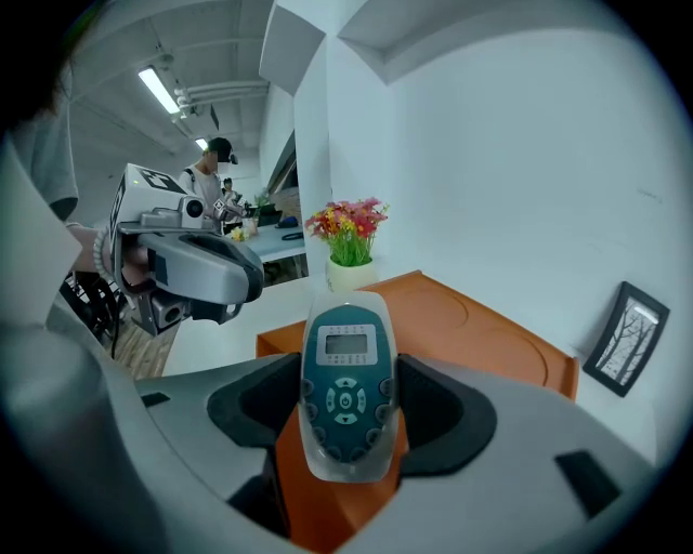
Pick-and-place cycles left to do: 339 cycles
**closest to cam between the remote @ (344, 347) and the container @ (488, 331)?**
the remote

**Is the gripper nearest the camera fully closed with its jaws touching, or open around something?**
The gripper is open just enough to hold an object between its jaws.

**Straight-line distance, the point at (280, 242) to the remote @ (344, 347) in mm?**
970 millimeters

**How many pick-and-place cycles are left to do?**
There are 339 cycles left to do.

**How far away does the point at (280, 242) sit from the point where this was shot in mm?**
936 millimeters

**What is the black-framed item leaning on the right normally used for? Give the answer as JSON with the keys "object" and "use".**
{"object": "picture frame", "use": "displaying a picture or artwork"}

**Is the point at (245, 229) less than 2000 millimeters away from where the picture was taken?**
yep

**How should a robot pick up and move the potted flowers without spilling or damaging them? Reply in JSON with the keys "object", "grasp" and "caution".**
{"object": "potted flowers", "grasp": "hold the pot around its sides", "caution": "keep it upright and avoid squeezing the blooms or stems"}

